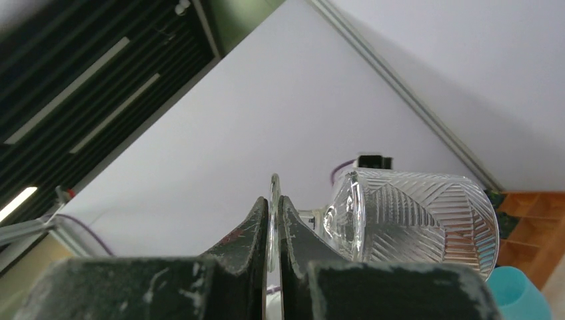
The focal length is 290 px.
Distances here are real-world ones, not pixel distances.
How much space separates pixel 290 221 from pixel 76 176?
152.97 inches

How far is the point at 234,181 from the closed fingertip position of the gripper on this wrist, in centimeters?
72.9

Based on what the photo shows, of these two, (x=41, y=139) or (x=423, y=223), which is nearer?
(x=423, y=223)

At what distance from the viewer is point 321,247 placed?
8.2 centimetres

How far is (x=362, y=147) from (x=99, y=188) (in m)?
0.80

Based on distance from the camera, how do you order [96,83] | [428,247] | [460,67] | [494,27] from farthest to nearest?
[96,83] → [460,67] → [494,27] → [428,247]

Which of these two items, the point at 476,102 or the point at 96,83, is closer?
the point at 476,102

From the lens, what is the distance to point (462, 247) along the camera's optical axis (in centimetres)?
14.1

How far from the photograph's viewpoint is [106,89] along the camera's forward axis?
8.142 ft

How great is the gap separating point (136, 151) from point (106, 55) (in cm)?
177.8

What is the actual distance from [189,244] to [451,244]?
82.2 centimetres

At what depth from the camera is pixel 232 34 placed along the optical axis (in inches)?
105.46

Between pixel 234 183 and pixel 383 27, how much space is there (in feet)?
1.98

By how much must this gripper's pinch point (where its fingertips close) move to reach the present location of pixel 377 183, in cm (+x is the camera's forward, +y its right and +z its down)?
(0.3, 5.4, -0.9)

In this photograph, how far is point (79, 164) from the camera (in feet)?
10.04

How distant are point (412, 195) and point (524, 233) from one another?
2.550 feet

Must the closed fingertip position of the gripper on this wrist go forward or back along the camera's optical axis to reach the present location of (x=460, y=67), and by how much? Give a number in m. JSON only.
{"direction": "forward", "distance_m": 0.520}

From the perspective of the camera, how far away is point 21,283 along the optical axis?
3.30 metres

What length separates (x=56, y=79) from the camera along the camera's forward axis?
6.542 ft

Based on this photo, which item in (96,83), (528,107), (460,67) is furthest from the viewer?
(96,83)

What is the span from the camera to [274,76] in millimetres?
875

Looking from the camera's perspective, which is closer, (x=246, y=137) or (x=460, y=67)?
(x=460, y=67)

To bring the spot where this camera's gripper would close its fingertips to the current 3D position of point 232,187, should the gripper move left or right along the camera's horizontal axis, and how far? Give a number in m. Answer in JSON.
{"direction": "left", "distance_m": 0.147}

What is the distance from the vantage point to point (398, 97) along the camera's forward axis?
2.932 ft

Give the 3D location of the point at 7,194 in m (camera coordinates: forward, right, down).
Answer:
(2.589, -2.501, 0.294)

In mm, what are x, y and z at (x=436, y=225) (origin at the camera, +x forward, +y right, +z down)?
(145, 78, 32)

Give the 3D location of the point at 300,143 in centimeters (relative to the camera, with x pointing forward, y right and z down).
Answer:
(87.5, 5.5, -5.5)
